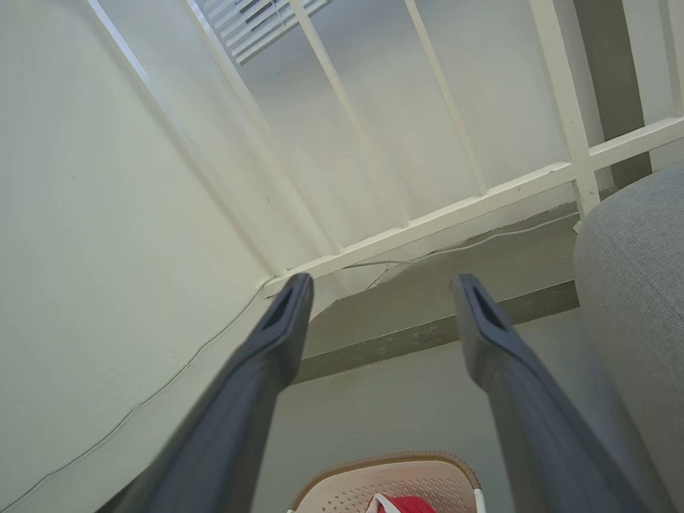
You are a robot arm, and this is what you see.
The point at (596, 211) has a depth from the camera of 416 mm.
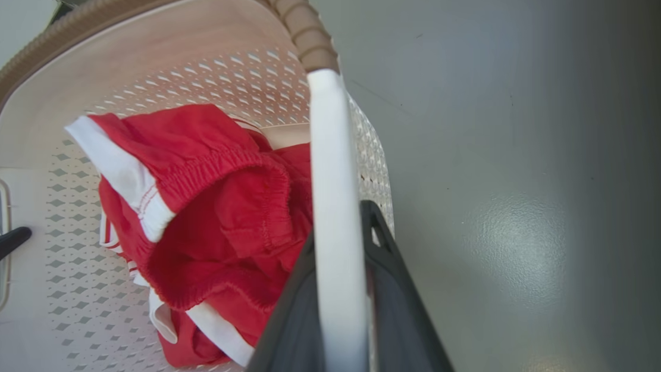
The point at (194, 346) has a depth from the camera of 206 mm.
